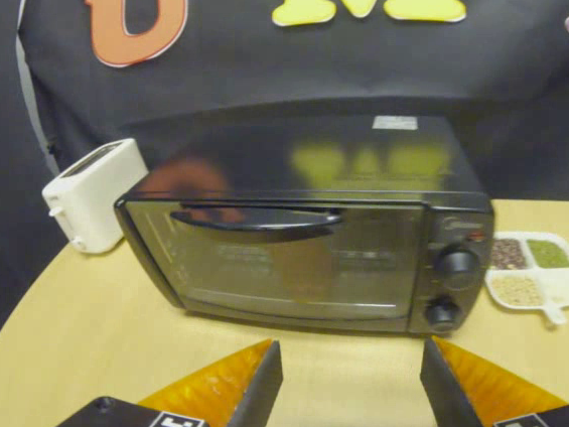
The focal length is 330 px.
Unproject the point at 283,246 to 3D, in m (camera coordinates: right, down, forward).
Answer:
(-0.001, 0.030, 0.262)

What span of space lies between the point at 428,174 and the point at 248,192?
143mm

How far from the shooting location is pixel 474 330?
29.6 cm

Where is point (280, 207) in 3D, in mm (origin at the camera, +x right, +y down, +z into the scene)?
(-3, -5, 242)

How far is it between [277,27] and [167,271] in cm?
51.7

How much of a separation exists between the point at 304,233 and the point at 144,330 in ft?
0.993

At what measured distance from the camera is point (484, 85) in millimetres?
477

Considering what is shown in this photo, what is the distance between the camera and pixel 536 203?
0.469 m

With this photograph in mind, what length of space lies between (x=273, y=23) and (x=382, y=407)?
2.278 feet

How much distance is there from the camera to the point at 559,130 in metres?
0.470

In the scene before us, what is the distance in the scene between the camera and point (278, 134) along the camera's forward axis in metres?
0.371

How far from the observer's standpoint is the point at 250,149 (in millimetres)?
339

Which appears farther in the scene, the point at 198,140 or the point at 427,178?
the point at 198,140

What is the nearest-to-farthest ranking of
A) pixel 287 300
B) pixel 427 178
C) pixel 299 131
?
pixel 427 178
pixel 287 300
pixel 299 131

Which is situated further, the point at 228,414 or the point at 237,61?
the point at 237,61

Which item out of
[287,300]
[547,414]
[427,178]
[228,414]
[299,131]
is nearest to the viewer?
[547,414]

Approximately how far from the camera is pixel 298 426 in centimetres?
24.4

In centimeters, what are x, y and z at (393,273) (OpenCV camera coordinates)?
(8.8, 5.7, 25.2)

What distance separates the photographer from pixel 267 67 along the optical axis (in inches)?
22.40

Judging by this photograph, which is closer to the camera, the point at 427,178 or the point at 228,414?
the point at 228,414

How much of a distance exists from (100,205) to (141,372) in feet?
1.132

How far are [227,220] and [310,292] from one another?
11.3 centimetres

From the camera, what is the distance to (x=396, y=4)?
44.7 centimetres
